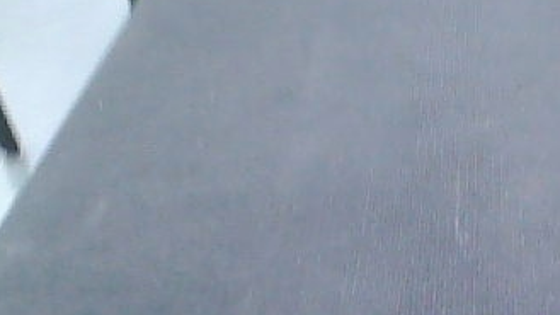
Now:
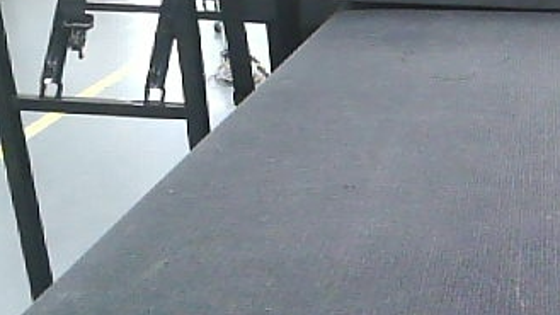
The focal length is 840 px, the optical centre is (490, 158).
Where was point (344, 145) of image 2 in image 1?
[275, 32]
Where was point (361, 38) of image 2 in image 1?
out of view
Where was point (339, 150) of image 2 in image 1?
[271, 40]
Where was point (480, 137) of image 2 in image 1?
[416, 13]
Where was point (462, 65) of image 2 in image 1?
out of view
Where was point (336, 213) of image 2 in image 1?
[273, 129]
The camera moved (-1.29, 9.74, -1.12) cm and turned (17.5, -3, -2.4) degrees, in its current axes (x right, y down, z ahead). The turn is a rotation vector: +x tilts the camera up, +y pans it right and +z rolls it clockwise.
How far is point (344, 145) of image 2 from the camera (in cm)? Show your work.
In image 1: (275, 32)
Lens distortion: small
Without the rotation = (275, 32) rotated by (-17.5, 3, 2.4) degrees = (322, 283)
Shift in y = 283 - 145 = 138 px
Pixels from centre = 283 - 158 = 125 px
Depth = (focal length * move down - pixels from centre * move ahead) / shift = (840 * 9.74 - 125 * (-1.12)) / 138 = (8181.6 - (-140)) / 138 = 8321.6 / 138 = 60.3 cm
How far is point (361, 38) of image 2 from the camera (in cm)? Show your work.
In image 1: out of view, so can't triangulate
Depth ~ 89.7 cm
